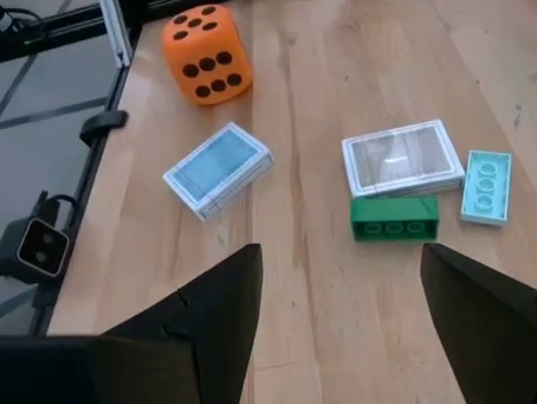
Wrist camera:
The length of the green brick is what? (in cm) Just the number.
6.3
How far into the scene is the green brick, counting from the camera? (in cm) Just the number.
28.1
